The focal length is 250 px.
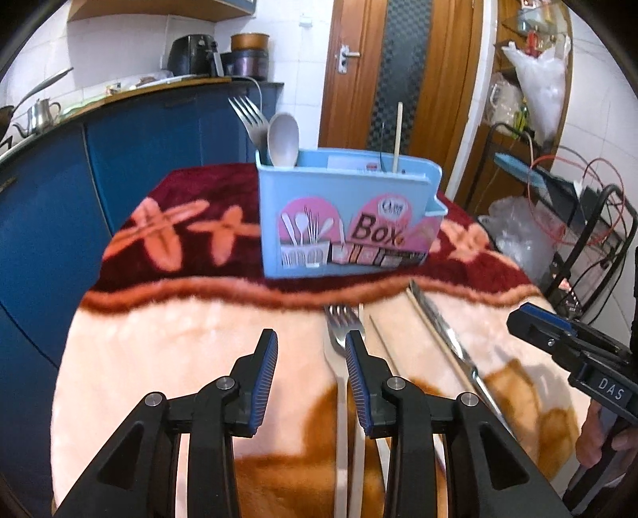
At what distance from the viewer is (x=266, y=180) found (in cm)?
16.9

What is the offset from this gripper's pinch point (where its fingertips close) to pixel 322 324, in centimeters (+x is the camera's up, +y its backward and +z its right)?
(-0.6, -6.2, 0.7)

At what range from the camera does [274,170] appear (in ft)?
0.54

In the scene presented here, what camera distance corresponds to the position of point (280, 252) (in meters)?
0.21

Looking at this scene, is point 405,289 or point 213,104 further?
point 213,104

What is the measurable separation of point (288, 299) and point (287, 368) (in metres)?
0.06

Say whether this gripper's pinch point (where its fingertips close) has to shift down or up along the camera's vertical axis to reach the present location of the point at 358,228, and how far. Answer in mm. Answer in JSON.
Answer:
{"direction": "up", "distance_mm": 73}

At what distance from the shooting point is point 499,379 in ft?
0.52

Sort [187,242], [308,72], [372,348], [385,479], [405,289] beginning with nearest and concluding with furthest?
[385,479]
[372,348]
[405,289]
[187,242]
[308,72]

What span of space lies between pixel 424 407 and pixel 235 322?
0.16m

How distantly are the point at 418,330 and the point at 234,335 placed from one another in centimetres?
15.2

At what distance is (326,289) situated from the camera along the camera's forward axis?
22.3 centimetres

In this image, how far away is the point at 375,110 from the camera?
3.742 ft

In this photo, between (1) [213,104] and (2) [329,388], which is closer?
(2) [329,388]

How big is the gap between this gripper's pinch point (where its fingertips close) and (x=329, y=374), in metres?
0.05

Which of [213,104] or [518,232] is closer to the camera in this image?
[518,232]

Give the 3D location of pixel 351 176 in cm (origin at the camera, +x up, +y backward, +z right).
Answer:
(7.2, -17.2, 2.8)

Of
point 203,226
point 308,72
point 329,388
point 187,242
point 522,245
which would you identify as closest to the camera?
point 329,388

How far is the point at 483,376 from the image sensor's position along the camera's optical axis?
161mm

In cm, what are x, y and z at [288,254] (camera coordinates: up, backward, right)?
(1.7, -21.6, -2.2)

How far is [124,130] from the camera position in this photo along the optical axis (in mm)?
422

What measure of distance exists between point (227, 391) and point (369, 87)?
1.48 meters

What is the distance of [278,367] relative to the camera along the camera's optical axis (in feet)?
0.54

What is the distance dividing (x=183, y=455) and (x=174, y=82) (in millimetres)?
846

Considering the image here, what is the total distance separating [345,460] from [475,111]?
1653 millimetres

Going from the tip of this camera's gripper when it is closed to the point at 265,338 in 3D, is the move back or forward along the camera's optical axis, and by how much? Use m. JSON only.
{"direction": "back", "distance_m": 0.022}

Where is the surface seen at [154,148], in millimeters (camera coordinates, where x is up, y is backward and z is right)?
(379, -560, -484)
